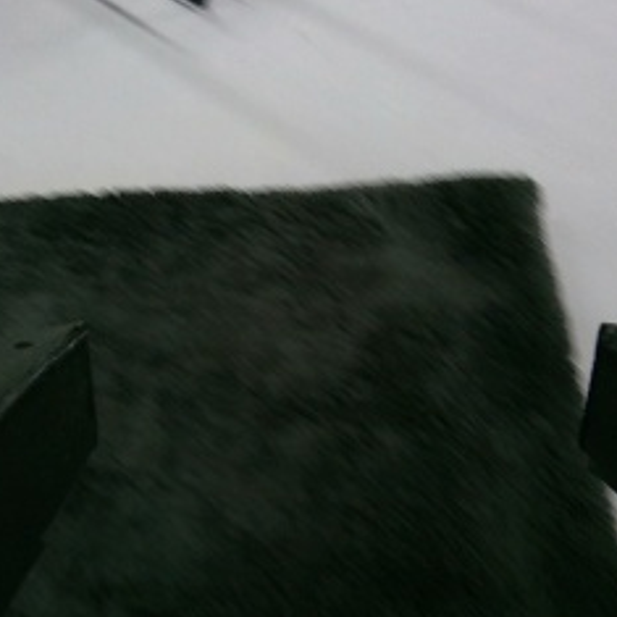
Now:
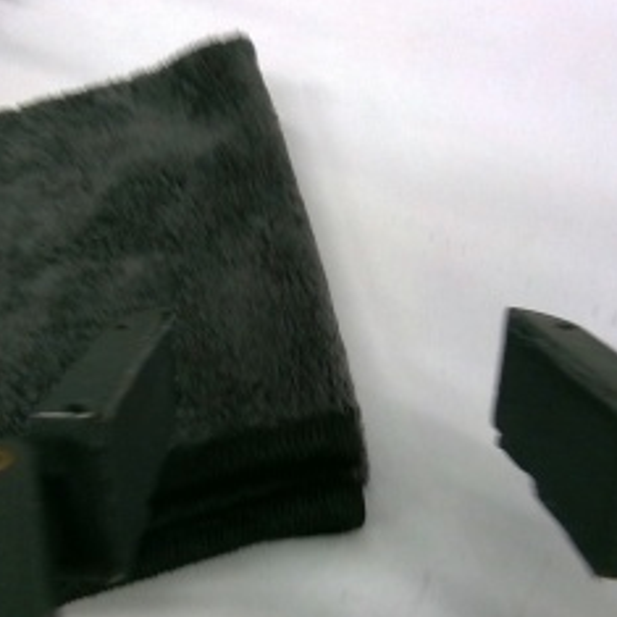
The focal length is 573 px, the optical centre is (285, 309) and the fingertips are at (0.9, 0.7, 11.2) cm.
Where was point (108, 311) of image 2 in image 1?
[374, 500]
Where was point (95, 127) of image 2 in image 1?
[348, 244]
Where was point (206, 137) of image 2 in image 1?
[474, 289]
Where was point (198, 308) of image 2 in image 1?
[473, 519]
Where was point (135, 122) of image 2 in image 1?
[391, 246]
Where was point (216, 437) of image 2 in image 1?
out of view
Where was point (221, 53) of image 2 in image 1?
[502, 190]
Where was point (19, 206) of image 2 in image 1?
[262, 327]
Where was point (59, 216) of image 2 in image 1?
[310, 355]
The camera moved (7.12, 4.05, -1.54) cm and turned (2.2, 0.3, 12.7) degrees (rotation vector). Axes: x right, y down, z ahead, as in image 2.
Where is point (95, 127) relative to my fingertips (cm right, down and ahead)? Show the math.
Match in image 1: (348, 244)
Lens distortion: small
Corrected for the turn = (348, 244) rotated by (-2.2, -0.3, -12.7) degrees = (331, 254)
Disparity in x = 331 - 95 = 236 px
Pixels from centre = 331 - 285 = 46 px
Depth = (focal length * move right - pixels from centre * move ahead) / disparity = (573 * 7.12 - 46 * (-1.54)) / 236 = (4079.76 - (-70.84)) / 236 = 4150.6 / 236 = 17.6 cm
Right of the camera = (x - centre x) * depth / focal length = (95 - 285) * 17.6 / 573 = -5.8 cm
Down from the camera = (y - centre y) * depth / focal length = (127 - 309) * 17.6 / 573 = -5.6 cm
From the fingertips = (right, down, depth) - fingertips = (-5.8, -5.6, 17.6) - (0.9, 0.7, 11.2) = (-6.7, -6.3, 6.4) cm
Would closing now pinch that exact spot? no
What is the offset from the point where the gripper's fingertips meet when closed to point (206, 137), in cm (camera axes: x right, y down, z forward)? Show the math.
Match in image 1: (474, 289)
Lens distortion: small
Corrected for the turn = (474, 289) rotated by (-2.2, -0.3, -12.7) degrees = (464, 270)
Disparity in x = 464 - 206 = 258 px
Pixels from centre = 464 - 285 = 179 px
Depth = (focal length * move right - pixels from centre * move ahead) / disparity = (573 * 7.12 - 179 * (-1.54)) / 258 = (4079.76 - (-275.66)) / 258 = 4355.42 / 258 = 16.9 cm
Right of the camera = (x - centre x) * depth / focal length = (206 - 285) * 16.9 / 573 = -2.3 cm
Down from the camera = (y - centre y) * depth / focal length = (137 - 309) * 16.9 / 573 = -5.1 cm
From the fingertips = (right, down, depth) - fingertips = (-2.3, -5.1, 16.9) - (0.9, 0.7, 11.2) = (-3.2, -5.8, 5.7) cm
Would closing now pinch that exact spot? no
